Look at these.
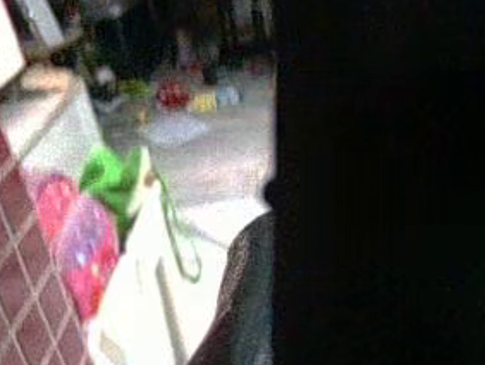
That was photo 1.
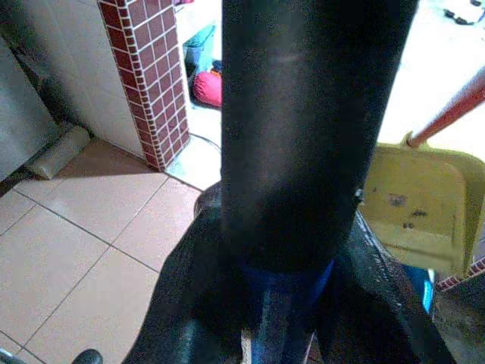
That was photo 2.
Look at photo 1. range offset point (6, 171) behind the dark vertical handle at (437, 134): 21.6 inches
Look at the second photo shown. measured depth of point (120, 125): 37.4 inches
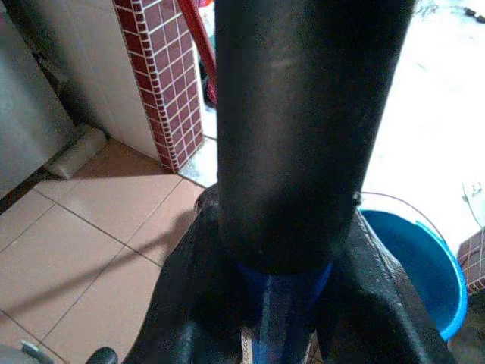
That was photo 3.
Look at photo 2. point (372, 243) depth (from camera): 2.5 inches
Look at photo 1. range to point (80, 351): 26.1 inches
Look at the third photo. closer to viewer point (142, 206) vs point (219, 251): Point (219, 251)
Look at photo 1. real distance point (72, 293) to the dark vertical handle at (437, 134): 31.8 inches
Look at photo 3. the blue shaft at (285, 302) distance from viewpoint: 2.4 inches
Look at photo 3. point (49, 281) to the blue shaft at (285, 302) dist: 37.4 inches
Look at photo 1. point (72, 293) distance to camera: 32.2 inches
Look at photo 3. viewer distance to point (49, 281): 32.2 inches
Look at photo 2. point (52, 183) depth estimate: 38.3 inches
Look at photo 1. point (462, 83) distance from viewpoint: 1.9 inches
